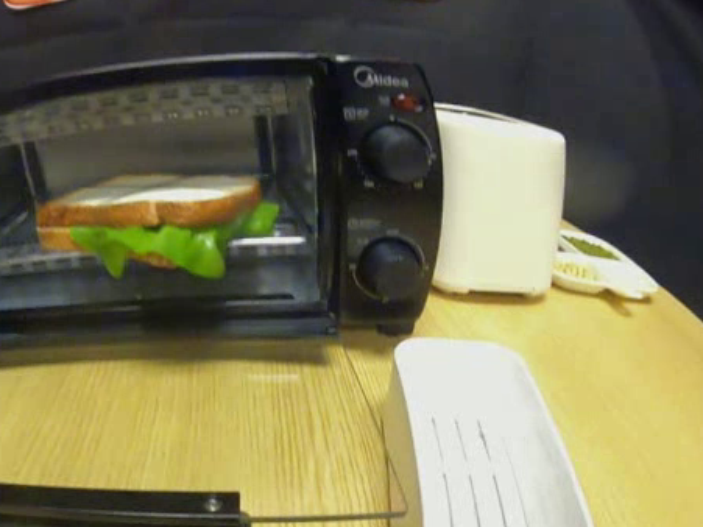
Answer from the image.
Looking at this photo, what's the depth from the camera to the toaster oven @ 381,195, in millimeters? 274 mm
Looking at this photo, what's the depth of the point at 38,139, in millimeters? 290 mm
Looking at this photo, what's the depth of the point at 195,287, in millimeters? 298 mm
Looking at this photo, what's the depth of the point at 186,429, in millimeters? 224 mm
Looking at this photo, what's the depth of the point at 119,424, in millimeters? 220 mm
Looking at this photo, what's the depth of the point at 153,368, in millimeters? 268 mm
